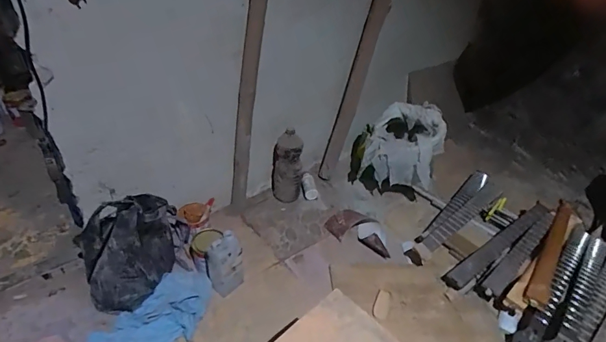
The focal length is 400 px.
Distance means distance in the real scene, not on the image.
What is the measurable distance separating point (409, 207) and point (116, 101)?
1.119 metres

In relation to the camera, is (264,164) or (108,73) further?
(264,164)

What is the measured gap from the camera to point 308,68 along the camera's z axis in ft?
4.762

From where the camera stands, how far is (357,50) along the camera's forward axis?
148.2cm

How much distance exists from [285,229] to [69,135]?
29.45 inches

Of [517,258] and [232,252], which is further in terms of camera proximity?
[517,258]

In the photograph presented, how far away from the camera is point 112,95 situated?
1.077 m

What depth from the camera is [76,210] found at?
1.221m

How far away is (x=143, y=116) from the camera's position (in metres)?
1.148

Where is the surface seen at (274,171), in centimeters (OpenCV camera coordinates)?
(-10.9, 0.4, 155.1)

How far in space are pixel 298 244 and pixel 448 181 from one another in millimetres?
820

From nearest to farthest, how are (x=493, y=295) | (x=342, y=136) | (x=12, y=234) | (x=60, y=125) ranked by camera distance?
(x=60, y=125), (x=493, y=295), (x=12, y=234), (x=342, y=136)

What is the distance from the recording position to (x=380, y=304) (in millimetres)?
1248

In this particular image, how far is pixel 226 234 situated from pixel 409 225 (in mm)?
752

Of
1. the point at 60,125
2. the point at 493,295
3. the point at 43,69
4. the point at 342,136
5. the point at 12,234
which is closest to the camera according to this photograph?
the point at 43,69

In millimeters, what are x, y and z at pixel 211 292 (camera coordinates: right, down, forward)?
(-286, 377, 1248)

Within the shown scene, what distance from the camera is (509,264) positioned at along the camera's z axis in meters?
1.289

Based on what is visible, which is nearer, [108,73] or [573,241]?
[108,73]

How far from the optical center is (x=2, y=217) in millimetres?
1419

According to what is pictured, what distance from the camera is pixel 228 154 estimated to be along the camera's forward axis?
53.82 inches

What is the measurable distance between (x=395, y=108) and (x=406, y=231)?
47.5cm

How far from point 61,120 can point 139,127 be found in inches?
7.62

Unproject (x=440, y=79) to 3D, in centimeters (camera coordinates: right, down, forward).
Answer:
(66.7, -44.3, 194.8)
